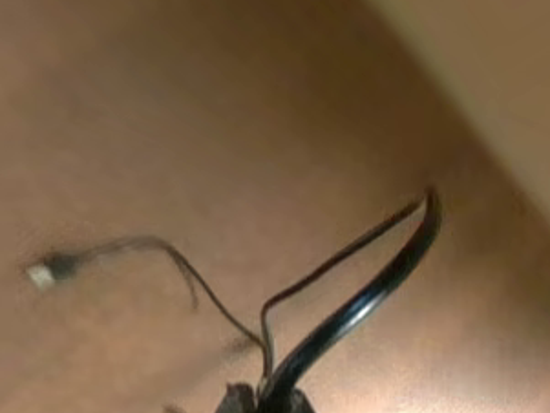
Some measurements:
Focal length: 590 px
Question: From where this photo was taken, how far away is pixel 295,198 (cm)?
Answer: Looks like 49.3 centimetres.

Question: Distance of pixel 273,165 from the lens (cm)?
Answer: Looks like 49.6 centimetres.

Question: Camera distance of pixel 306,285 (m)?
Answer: Pixel 306,285 sits about 0.477 metres away.

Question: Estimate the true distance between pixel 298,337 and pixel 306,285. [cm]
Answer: approx 4.1 centimetres

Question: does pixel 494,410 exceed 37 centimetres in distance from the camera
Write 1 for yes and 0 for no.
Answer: 1

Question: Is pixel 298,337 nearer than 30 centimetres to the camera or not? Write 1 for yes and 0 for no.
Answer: 0

